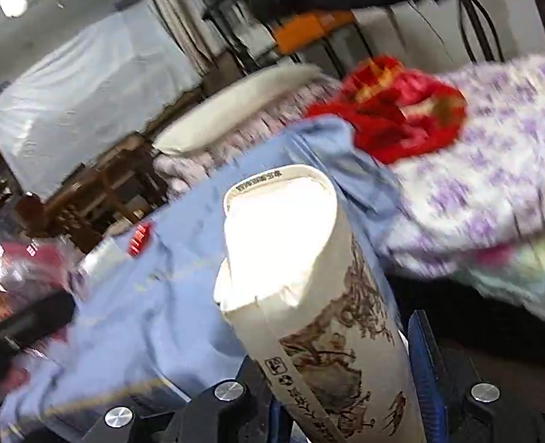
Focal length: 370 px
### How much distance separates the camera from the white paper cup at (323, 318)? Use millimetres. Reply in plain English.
Roughly 71 millimetres from the viewpoint.

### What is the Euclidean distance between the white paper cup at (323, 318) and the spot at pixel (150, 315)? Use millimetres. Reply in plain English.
Close to 297 millimetres.

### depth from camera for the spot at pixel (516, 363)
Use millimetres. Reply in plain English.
Maybe 540 millimetres.

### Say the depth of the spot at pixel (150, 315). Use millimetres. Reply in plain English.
It's roughly 330 millimetres from the lens.

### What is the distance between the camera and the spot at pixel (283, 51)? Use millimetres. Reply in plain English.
Estimated at 1683 millimetres.

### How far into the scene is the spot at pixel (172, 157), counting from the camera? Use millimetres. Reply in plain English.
1395 millimetres or so.

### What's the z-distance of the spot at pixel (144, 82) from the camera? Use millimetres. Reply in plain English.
Looks like 3225 millimetres.

